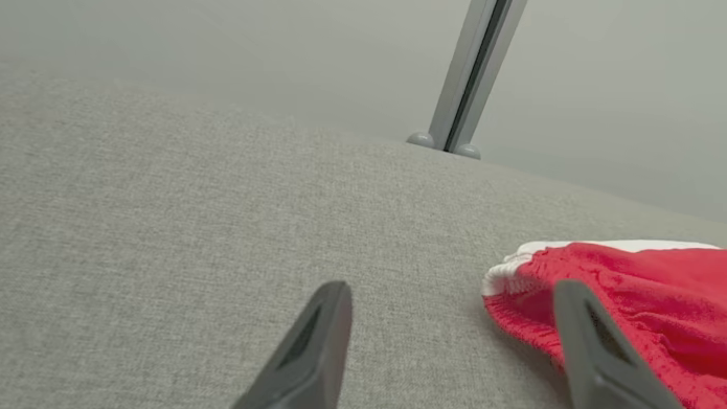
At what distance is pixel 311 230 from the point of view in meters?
0.25

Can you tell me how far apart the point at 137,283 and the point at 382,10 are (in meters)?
0.53

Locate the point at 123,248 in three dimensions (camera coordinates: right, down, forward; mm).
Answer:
(-91, 18, 218)

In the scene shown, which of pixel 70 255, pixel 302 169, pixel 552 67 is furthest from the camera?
pixel 552 67

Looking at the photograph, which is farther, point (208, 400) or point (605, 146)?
point (605, 146)

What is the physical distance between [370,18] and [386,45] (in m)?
0.04

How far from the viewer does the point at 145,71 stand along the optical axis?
27.39 inches

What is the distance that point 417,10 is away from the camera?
2.121ft

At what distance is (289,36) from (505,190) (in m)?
0.41

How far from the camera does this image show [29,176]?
0.810 ft

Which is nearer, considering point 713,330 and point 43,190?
point 713,330

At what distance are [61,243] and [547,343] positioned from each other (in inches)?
7.42

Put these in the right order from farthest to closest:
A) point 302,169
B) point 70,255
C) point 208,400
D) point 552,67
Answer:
point 552,67, point 302,169, point 70,255, point 208,400

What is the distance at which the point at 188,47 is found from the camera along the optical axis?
0.68 metres

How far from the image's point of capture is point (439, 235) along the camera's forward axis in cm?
27.3

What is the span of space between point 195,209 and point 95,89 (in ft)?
0.46

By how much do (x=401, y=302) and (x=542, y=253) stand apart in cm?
6.5

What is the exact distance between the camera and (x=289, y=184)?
288mm

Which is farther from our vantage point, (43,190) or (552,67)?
(552,67)

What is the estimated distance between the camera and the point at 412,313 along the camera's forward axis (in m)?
0.22

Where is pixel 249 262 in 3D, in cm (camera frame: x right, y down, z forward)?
(-4.6, 2.4, 22.5)

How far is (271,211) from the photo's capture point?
26.0cm

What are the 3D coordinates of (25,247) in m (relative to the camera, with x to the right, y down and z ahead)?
(-0.121, 0.016, 0.209)
